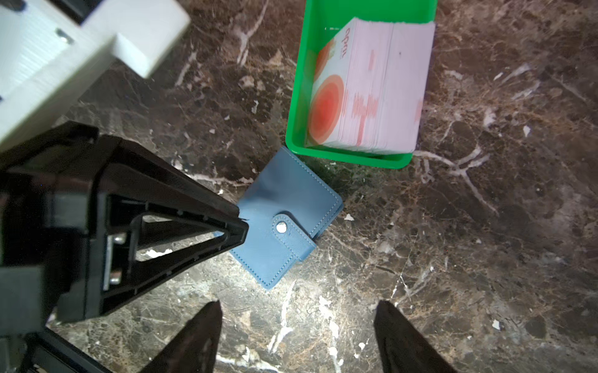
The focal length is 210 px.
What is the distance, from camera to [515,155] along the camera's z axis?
0.595 feet

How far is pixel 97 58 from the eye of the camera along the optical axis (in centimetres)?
7.7

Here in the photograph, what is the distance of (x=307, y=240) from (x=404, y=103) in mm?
126

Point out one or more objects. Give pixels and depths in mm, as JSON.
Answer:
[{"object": "card holder", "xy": [284, 219], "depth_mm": 188}, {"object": "green tray", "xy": [297, 96], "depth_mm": 168}, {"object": "credit cards", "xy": [382, 87], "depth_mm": 152}]

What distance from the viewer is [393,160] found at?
0.158 meters

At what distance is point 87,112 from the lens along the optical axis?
24.2 cm

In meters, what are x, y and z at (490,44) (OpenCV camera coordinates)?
(0.172, -0.122, 0.185)

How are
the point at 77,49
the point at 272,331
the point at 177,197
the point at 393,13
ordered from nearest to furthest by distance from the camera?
the point at 77,49, the point at 177,197, the point at 393,13, the point at 272,331

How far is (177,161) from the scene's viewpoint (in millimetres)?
225

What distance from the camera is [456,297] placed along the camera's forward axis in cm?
18.7

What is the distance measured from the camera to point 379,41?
0.500 ft

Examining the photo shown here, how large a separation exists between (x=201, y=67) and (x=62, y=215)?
0.642ft

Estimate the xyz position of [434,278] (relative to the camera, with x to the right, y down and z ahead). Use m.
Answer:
(0.126, 0.073, 0.189)

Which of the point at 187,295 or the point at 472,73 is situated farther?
the point at 187,295

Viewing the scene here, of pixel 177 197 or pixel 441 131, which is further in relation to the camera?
pixel 441 131

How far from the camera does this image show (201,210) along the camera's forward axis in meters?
0.113

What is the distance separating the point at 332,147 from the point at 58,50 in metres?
0.150

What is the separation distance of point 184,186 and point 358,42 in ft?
0.507
